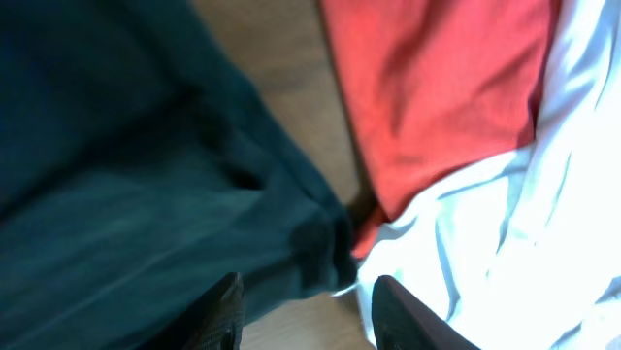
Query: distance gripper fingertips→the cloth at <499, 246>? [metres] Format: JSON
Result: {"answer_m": 0.126}
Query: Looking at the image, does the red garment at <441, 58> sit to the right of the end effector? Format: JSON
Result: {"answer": true}
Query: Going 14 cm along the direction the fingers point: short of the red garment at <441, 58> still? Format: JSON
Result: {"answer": false}
